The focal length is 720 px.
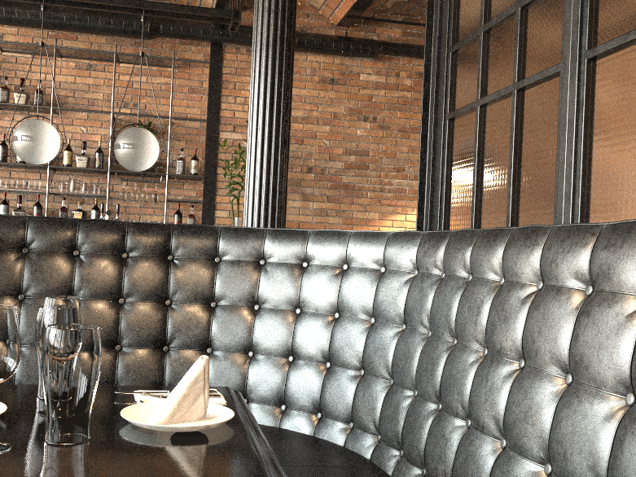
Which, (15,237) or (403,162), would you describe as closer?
(15,237)

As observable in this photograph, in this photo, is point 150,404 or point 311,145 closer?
point 150,404

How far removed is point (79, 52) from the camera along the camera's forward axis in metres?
7.34

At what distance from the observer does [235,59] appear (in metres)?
7.29

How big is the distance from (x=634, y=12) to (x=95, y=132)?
622 centimetres

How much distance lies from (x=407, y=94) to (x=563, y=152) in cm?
552

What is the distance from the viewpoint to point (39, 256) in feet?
8.71

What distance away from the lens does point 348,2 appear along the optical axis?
689 cm

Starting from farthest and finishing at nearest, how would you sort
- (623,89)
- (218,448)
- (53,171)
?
(53,171)
(623,89)
(218,448)

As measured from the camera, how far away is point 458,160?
3.18m

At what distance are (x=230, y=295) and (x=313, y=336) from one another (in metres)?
0.38

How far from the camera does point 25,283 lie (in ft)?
8.61

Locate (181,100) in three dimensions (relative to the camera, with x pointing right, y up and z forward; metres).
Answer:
(-1.44, 1.45, 7.56)

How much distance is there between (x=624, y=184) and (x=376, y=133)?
565cm

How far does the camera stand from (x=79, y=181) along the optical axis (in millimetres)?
7171

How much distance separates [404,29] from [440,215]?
16.0ft

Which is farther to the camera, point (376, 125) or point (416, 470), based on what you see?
point (376, 125)

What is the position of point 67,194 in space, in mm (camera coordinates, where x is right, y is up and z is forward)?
(-2552, 443, 7300)

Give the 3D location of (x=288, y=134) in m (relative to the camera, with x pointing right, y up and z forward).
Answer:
(-0.14, 0.48, 3.37)

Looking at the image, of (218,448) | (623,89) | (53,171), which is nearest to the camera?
(218,448)

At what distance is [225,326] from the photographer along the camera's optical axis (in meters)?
2.70

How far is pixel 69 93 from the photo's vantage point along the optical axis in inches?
288

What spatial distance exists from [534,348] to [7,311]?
1014 mm
